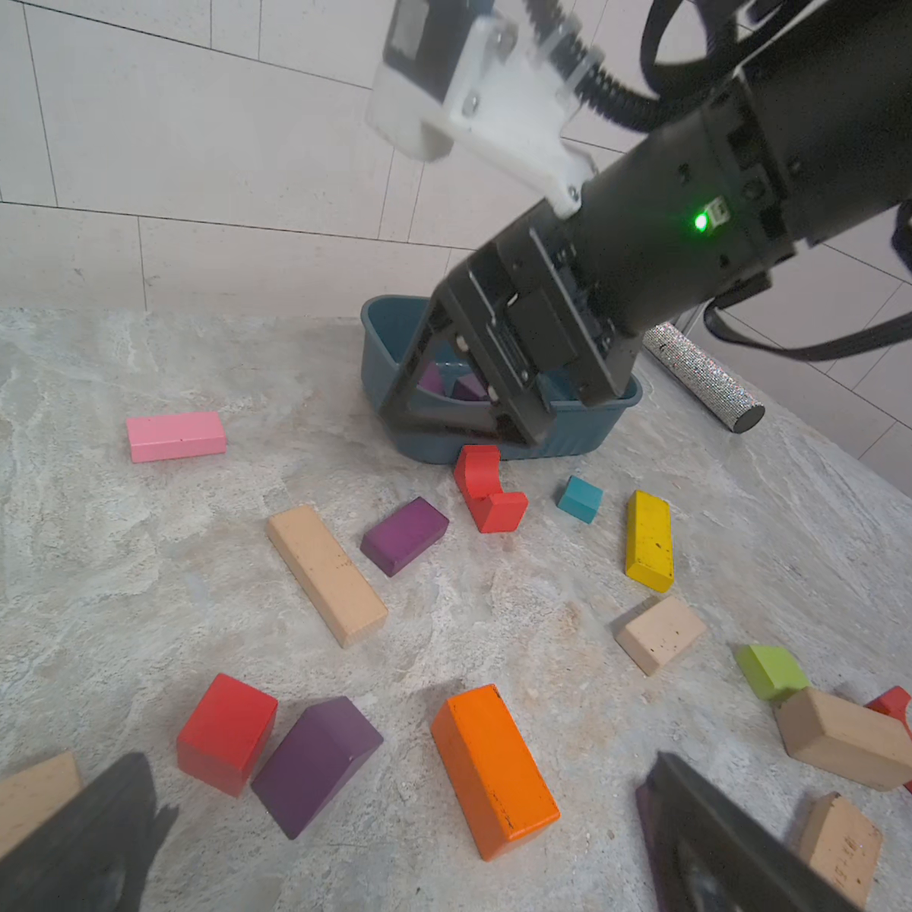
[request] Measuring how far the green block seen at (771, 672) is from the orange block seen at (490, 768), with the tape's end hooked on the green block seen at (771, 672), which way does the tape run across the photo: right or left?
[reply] left
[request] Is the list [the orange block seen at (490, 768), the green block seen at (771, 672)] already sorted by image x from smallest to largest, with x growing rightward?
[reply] yes
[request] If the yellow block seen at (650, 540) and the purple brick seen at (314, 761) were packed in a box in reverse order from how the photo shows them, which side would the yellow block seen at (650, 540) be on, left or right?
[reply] left
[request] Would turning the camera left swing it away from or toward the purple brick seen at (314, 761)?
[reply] toward
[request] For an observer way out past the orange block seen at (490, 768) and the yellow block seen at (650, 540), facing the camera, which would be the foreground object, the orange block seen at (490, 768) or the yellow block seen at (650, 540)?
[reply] the yellow block
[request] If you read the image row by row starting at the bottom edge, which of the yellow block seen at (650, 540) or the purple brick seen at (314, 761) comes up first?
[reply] the purple brick
